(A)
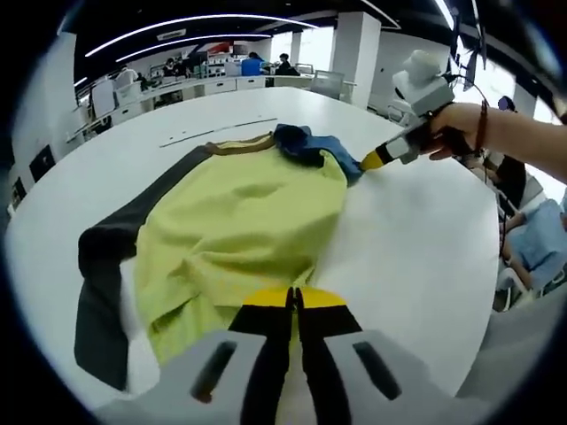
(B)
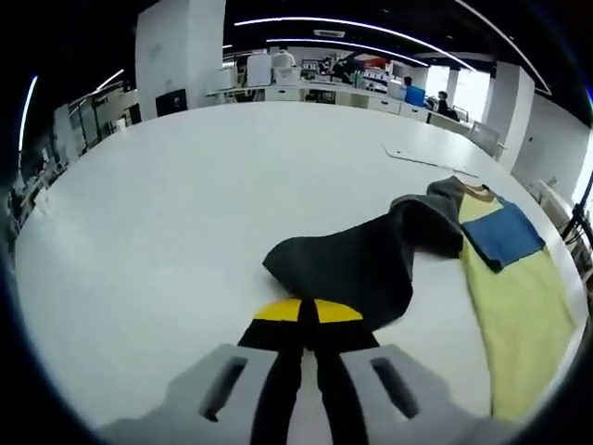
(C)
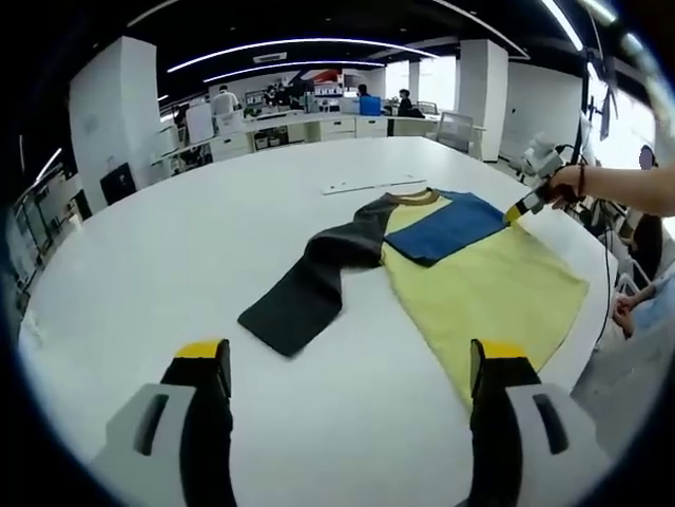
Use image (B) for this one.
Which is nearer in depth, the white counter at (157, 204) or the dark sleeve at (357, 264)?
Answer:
The dark sleeve.
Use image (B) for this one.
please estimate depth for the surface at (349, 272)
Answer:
14.2cm.
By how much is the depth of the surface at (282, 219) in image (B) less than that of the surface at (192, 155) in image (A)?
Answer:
4.1cm.
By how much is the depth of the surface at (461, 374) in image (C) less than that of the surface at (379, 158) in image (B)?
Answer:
19.6cm.
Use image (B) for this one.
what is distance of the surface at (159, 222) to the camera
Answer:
20.5cm.
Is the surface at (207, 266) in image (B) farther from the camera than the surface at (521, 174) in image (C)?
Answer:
No.
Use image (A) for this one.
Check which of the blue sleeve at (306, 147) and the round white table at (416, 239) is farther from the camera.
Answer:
The blue sleeve.
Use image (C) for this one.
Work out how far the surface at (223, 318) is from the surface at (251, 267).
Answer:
9.8cm.
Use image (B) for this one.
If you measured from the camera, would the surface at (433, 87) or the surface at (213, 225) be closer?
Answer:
The surface at (213, 225).
